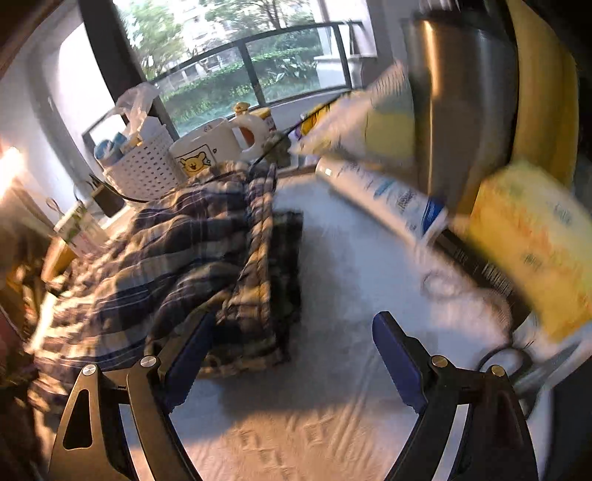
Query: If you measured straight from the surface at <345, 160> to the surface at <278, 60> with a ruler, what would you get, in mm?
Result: 1863 mm
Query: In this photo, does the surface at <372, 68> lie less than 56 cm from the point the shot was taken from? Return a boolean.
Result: False
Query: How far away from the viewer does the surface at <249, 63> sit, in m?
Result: 1.27 m
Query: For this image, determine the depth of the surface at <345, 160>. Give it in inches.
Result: 7 in
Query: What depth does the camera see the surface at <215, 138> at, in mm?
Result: 268 mm
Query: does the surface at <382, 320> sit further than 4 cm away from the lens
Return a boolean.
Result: True
